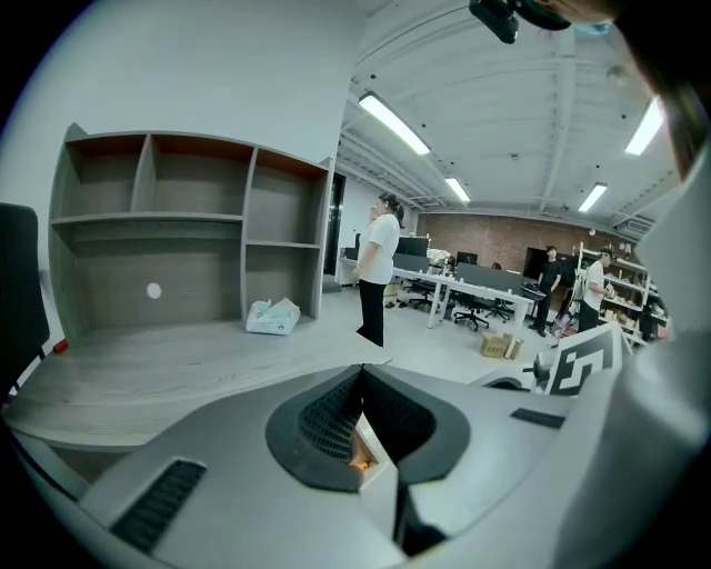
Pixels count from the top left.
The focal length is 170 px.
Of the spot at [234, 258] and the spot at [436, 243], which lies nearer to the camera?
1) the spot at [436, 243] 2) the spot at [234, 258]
2) the spot at [234, 258]
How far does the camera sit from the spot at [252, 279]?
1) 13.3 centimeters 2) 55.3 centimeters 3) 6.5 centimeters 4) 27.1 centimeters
2) 55.3 centimeters
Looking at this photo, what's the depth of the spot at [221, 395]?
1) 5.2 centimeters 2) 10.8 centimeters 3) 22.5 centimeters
3) 22.5 centimeters
